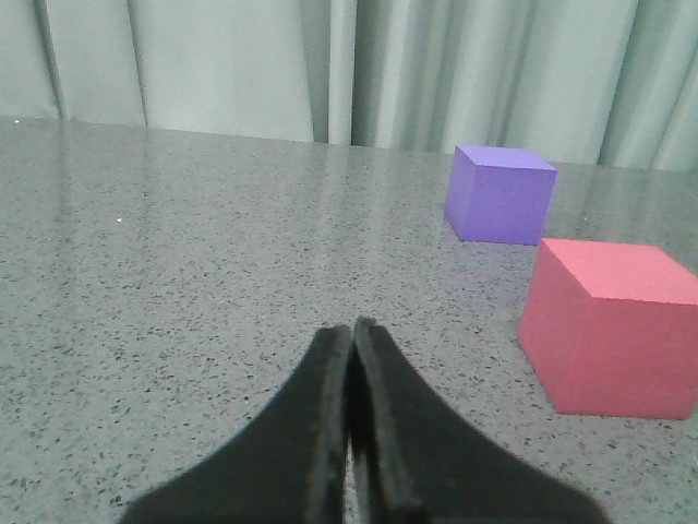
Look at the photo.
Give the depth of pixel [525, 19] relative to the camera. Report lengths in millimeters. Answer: Approximately 634 mm
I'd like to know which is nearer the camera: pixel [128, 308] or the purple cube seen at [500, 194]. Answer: Pixel [128, 308]
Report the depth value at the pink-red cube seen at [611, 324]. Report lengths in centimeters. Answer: Approximately 21.8 cm
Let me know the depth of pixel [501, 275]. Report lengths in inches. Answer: Approximately 14.0 in
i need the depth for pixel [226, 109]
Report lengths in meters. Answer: Approximately 0.625 m
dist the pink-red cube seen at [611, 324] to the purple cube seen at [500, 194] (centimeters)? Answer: Approximately 18.4 cm
